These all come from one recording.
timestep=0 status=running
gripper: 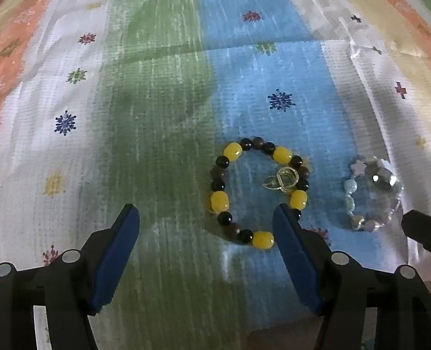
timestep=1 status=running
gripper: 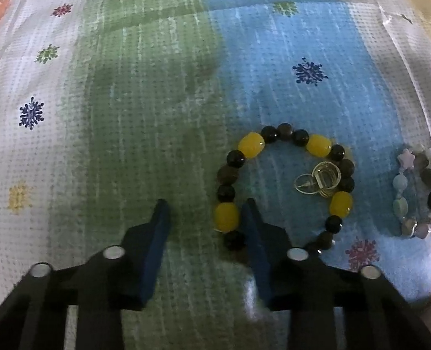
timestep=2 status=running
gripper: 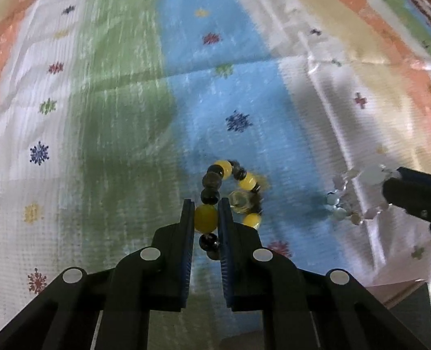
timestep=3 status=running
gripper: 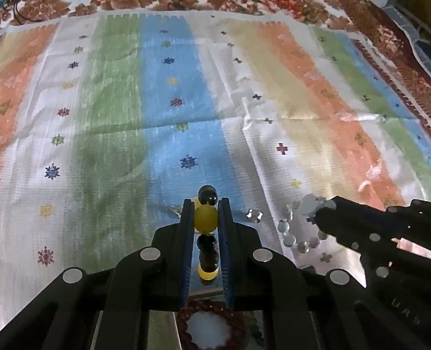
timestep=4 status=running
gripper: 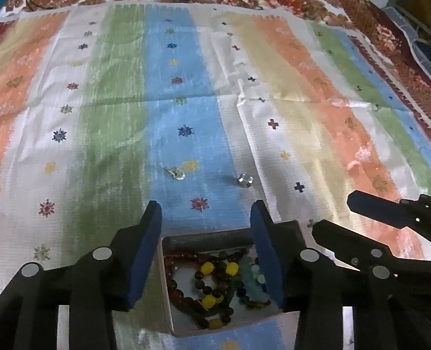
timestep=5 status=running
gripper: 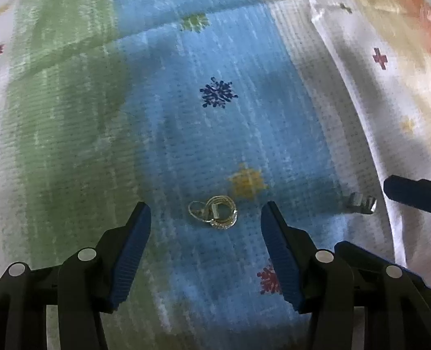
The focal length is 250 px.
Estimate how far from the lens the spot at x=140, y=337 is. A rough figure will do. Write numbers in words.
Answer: Twelve centimetres.
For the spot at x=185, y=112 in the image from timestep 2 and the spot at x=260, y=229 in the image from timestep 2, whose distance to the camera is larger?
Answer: The spot at x=185, y=112 in the image from timestep 2.
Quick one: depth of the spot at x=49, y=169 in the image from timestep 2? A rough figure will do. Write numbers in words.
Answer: Nineteen centimetres.
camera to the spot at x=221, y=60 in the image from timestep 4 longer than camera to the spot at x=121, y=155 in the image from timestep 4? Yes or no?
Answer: Yes.
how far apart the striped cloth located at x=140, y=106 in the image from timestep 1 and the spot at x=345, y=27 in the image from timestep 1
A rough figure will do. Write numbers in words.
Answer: Seventeen centimetres.
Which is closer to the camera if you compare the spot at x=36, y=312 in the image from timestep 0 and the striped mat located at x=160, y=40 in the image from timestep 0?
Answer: The spot at x=36, y=312 in the image from timestep 0.
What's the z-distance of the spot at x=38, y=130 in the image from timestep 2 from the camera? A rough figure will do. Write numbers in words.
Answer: Twenty centimetres.
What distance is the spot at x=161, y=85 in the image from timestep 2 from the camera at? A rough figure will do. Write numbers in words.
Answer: Twenty-three centimetres.
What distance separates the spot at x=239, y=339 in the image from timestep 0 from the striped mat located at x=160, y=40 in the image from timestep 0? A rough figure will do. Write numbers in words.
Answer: Twenty-seven centimetres.
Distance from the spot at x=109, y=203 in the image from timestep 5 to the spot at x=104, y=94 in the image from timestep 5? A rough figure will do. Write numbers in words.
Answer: Seven centimetres.
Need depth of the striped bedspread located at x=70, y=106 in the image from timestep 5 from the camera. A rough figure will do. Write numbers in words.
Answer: Fourteen centimetres.
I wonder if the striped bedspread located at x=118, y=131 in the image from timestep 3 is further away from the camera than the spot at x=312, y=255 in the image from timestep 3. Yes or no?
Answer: Yes.
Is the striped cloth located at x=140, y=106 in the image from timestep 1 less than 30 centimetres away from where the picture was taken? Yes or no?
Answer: Yes.
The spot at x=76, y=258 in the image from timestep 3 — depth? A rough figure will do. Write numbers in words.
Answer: Twenty-four centimetres.
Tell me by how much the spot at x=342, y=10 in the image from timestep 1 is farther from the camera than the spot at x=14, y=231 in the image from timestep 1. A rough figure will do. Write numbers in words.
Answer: Four centimetres.
